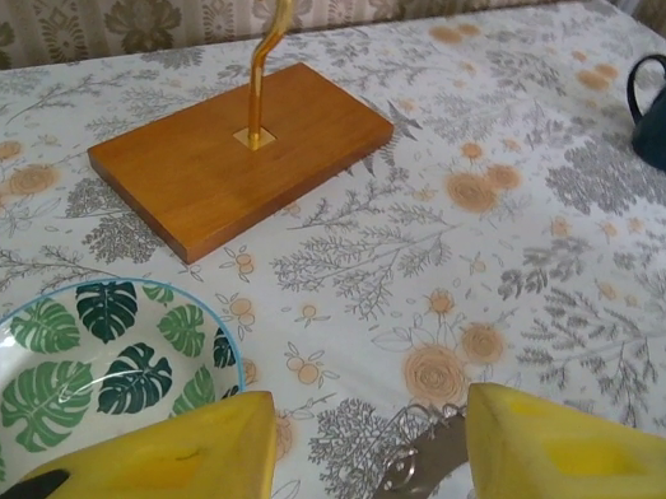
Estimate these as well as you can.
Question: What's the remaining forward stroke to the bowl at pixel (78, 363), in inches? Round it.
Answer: Something like 5 inches.

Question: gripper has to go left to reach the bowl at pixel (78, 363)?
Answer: yes

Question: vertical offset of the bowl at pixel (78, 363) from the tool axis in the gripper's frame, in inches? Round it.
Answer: The gripper should go 4 inches down.

